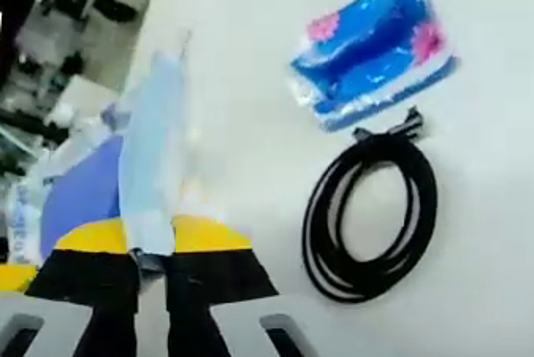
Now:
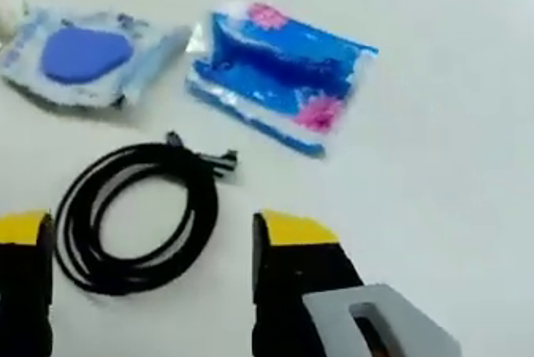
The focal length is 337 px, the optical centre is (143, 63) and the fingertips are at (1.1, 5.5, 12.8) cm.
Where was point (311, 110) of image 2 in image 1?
[419, 46]
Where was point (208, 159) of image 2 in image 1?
[396, 130]
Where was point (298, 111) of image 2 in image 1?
[413, 57]
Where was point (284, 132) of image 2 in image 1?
[420, 79]
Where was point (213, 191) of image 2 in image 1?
[417, 152]
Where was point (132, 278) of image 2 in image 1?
[390, 269]
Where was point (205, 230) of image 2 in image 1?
[430, 189]
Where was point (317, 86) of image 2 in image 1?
[407, 28]
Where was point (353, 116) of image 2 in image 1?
[450, 14]
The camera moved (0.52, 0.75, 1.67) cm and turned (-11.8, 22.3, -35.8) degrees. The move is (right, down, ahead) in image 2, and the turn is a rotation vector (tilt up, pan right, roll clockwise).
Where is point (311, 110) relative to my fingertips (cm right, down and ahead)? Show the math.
Match in image 1: (419, 46)
Lens distortion: too large to triangulate
Estimated depth ≈ 20.8 cm
Right of the camera ≈ 11.4 cm
Down from the camera ≈ 3.2 cm
Offset = (right, down, depth) - fingertips = (11.4, 3.2, 20.8) - (1.1, 5.5, 12.8) = (10.3, -2.3, 8.0) cm
Would closing now pinch that exact spot? no
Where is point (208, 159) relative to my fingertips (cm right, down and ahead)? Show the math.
Match in image 1: (396, 130)
Lens distortion: too large to triangulate
Estimated depth ≈ 20.5 cm
Right of the camera ≈ 4.1 cm
Down from the camera ≈ 6.1 cm
Offset = (right, down, depth) - fingertips = (4.1, 6.1, 20.5) - (1.1, 5.5, 12.8) = (3.0, 0.6, 7.7) cm
Would closing now pinch that exact spot? no
